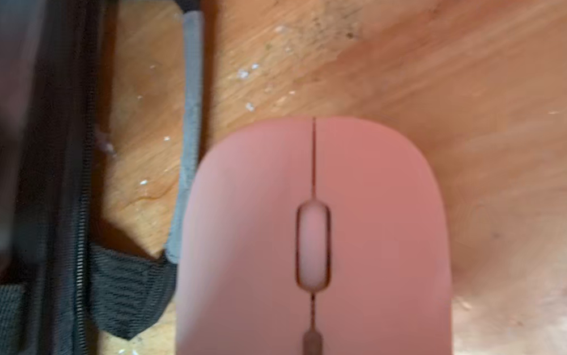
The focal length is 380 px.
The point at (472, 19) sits thirteen centimetres from the camera.
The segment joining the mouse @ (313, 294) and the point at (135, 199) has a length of fifteen centimetres.
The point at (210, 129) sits eighteen centimetres from the camera.
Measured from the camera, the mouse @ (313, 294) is seven centimetres away.
